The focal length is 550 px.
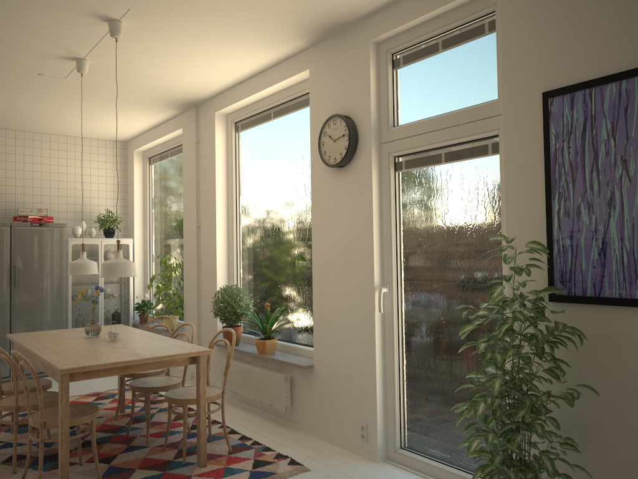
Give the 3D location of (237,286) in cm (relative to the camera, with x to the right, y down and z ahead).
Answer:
(-79, 50, 538)

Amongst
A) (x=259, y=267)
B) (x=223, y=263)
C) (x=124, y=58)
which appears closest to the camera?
(x=124, y=58)

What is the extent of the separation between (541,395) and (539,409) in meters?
0.06

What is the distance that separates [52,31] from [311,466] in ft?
11.1

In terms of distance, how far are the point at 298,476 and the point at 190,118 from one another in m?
3.89

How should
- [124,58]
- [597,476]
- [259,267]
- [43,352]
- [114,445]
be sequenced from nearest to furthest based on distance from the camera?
[597,476] < [43,352] < [114,445] < [124,58] < [259,267]

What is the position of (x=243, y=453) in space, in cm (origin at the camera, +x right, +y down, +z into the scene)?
(-51, 148, 374)

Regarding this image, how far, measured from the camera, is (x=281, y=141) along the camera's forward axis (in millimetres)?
4791

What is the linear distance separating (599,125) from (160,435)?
3566mm

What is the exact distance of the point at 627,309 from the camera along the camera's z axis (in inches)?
92.6

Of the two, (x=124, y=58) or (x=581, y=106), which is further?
(x=124, y=58)

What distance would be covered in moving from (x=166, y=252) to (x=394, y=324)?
4.03m

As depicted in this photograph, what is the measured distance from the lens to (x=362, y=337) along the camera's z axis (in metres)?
3.68

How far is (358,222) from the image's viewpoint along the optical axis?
3.72 meters

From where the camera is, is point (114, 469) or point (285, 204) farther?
point (285, 204)

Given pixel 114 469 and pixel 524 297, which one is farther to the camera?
pixel 114 469

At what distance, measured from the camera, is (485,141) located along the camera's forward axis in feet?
10.1

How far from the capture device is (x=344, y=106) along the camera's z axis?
3.85m

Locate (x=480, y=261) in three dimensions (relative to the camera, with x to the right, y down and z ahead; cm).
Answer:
(90, 14, 308)

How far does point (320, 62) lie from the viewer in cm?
407

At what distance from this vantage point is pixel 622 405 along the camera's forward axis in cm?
236

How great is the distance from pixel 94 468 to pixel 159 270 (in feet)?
12.1

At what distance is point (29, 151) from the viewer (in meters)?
6.72
